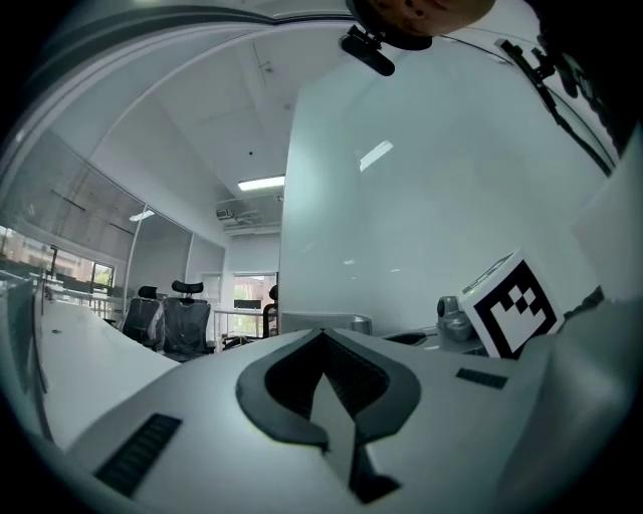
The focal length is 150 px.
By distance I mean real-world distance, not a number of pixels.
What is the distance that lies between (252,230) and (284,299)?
4190 millimetres

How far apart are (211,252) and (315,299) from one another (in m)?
4.186

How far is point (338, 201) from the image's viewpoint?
0.993ft

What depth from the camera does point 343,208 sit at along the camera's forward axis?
29.6 cm

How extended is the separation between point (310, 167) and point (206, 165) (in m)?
3.826

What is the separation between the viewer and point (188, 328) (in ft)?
3.835

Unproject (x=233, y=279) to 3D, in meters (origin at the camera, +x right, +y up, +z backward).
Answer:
(-2.620, -0.668, -4.101)

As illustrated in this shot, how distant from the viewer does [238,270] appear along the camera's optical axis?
406.4cm

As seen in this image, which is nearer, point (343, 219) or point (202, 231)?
point (343, 219)

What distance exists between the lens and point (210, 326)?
120.60 inches

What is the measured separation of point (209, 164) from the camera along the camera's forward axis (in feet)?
8.471

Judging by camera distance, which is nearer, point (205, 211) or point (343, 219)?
point (343, 219)

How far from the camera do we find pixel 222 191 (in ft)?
11.533

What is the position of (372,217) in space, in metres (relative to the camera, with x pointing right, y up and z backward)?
(0.095, 0.076, -0.276)

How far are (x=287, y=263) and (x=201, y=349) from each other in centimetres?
172.4

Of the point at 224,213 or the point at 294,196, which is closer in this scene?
the point at 294,196

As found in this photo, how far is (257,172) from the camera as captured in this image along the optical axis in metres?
3.052

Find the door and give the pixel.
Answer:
(421, 200)
